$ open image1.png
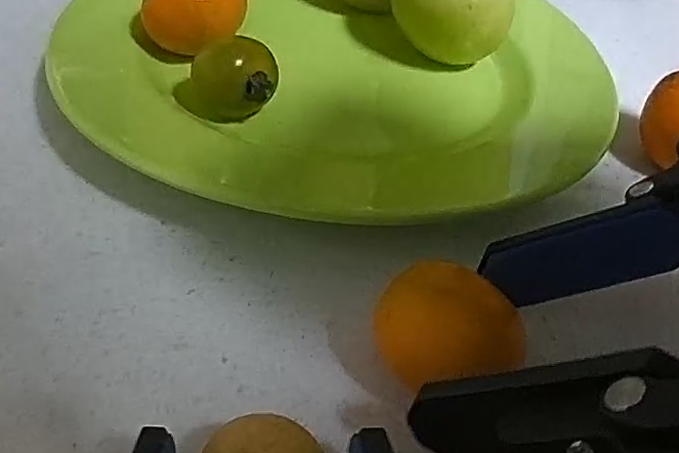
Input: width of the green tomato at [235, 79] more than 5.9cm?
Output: No
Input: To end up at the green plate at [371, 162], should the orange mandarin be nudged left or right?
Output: right
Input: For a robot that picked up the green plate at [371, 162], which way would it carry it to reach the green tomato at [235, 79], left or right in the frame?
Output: left
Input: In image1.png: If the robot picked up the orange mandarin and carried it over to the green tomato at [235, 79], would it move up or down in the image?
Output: down
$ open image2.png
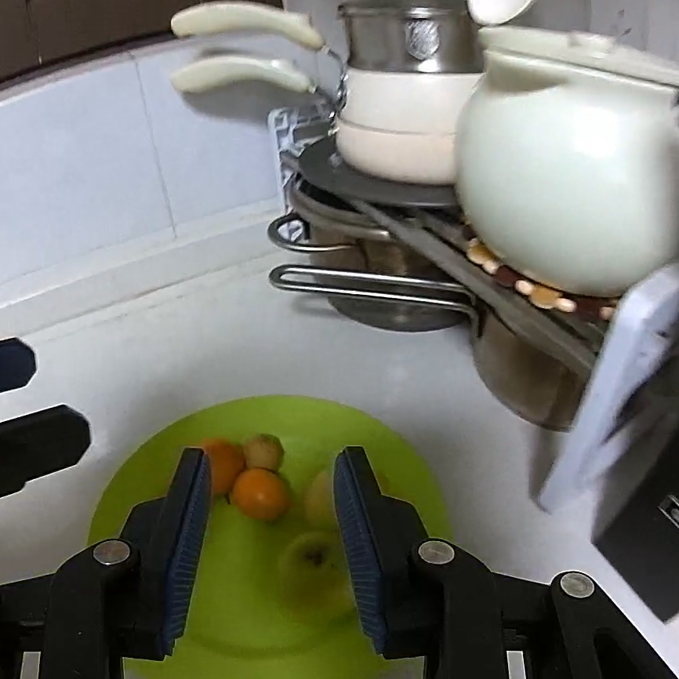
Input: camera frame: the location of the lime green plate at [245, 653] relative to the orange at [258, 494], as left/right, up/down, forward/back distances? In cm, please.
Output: left: 0.6, then down: 7.5, then back: 5.9
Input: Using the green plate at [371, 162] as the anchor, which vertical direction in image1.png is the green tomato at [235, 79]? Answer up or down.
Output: up
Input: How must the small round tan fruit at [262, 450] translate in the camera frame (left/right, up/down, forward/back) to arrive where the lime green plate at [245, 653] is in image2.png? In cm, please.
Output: left: 0.8, then down: 9.5, then back: 8.7
